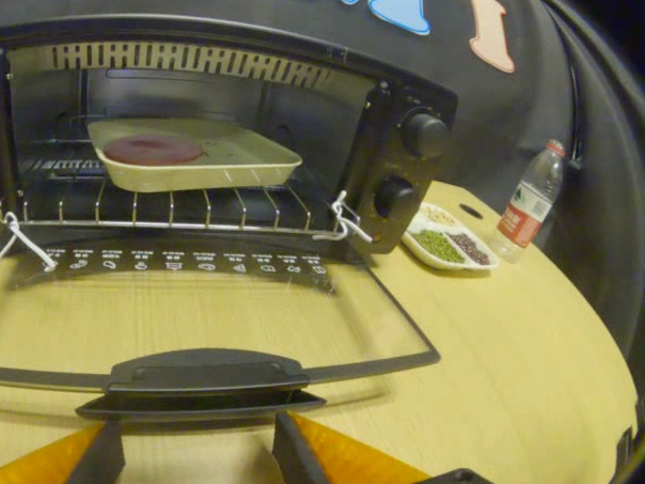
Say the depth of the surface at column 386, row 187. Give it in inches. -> Approximately 11.3 inches
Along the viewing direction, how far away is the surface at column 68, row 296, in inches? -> Approximately 7.3 inches
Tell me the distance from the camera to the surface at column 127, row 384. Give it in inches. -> Approximately 4.5 inches
